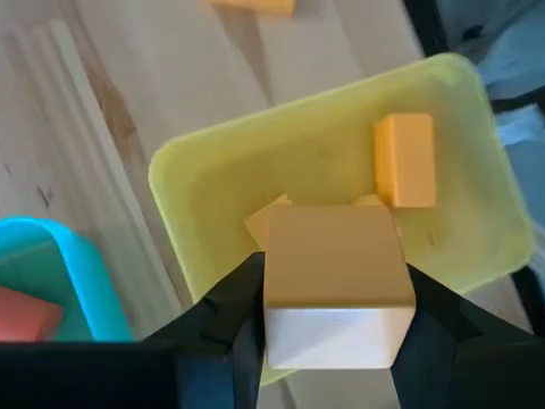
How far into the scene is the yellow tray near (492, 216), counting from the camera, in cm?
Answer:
23.2
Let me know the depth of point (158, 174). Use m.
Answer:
0.181
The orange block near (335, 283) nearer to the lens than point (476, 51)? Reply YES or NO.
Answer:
YES
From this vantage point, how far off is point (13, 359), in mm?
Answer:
35
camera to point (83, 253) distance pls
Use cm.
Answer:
19.7
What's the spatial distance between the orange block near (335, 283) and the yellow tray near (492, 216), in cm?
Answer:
20.4
